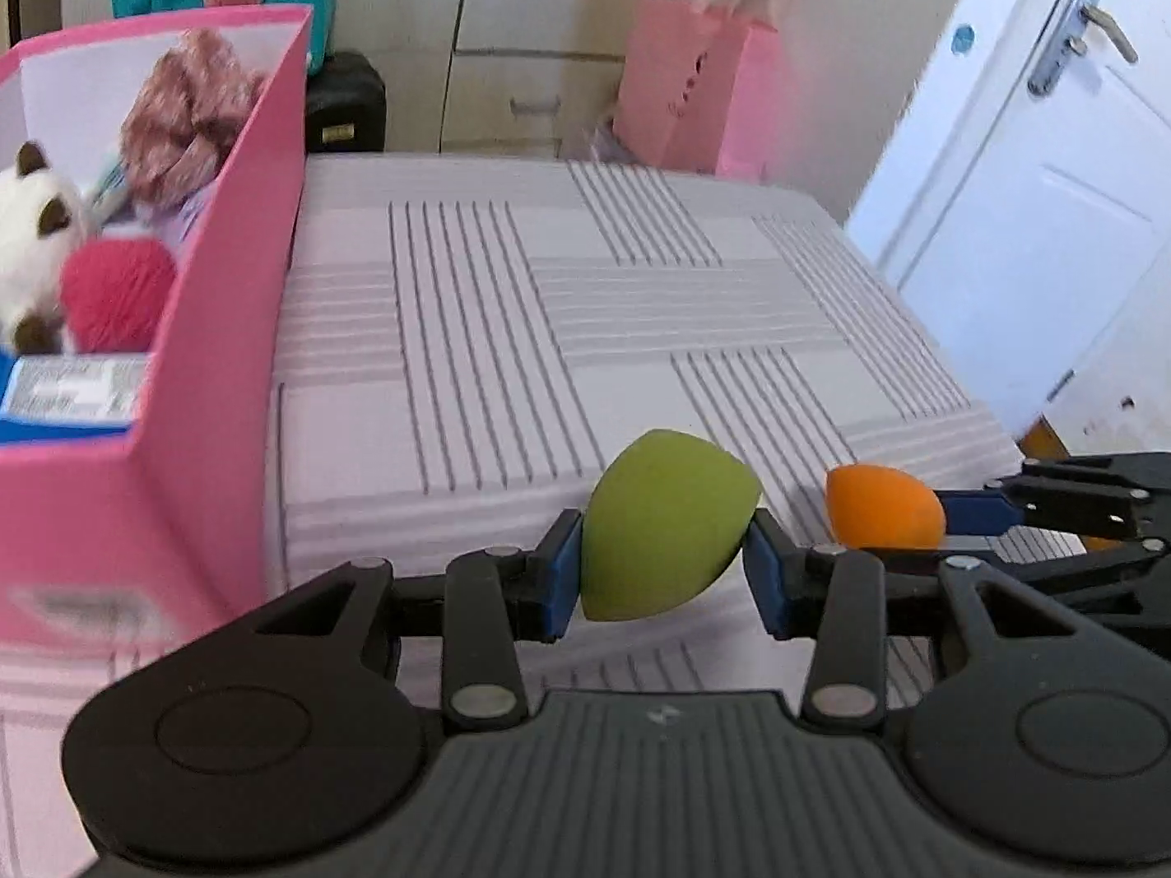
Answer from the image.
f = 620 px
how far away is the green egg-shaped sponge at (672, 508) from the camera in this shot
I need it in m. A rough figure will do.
0.14
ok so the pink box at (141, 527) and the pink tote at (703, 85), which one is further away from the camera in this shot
pink tote
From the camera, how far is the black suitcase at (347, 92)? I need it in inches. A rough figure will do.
28
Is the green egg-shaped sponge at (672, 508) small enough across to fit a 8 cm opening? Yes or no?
Yes
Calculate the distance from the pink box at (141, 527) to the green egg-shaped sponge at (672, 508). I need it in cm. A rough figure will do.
12
